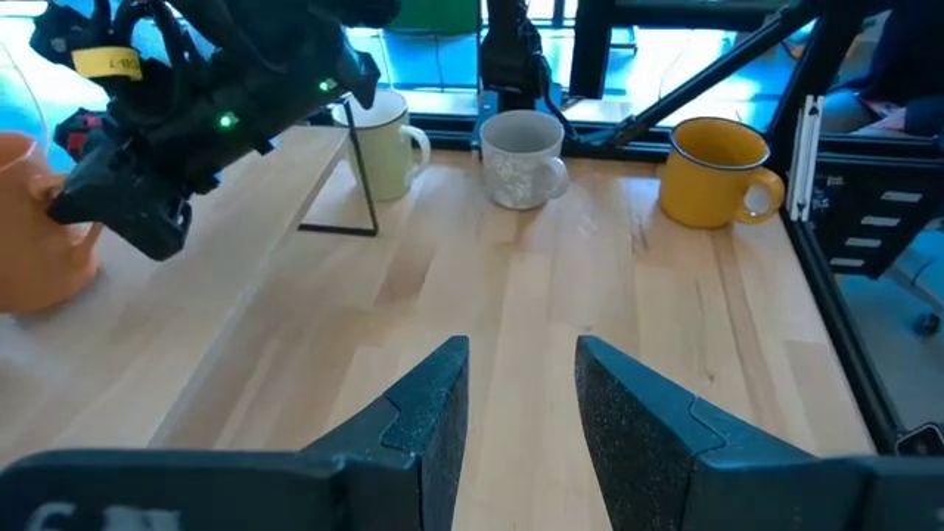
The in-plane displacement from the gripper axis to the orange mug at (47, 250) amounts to 29.5 centimeters to the left and 3.9 centimeters down.
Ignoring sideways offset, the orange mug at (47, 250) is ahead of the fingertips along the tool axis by 20.2 centimeters.
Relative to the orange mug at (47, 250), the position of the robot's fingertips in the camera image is lower.
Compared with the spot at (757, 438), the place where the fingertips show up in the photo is higher.
